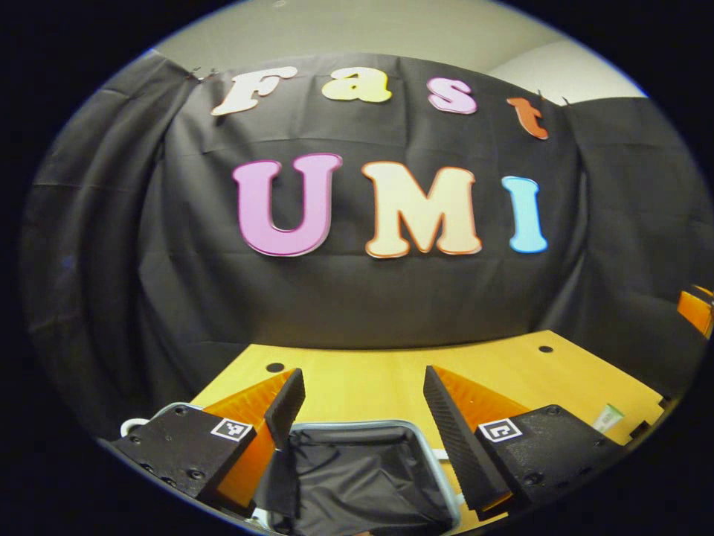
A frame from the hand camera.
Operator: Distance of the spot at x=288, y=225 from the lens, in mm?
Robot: 591 mm
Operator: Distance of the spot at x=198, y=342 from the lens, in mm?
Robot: 665 mm
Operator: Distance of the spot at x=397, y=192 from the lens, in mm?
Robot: 569 mm
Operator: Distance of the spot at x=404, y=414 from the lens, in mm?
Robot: 365 mm
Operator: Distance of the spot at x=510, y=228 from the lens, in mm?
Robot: 586 mm
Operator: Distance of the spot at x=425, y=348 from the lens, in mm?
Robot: 650 mm
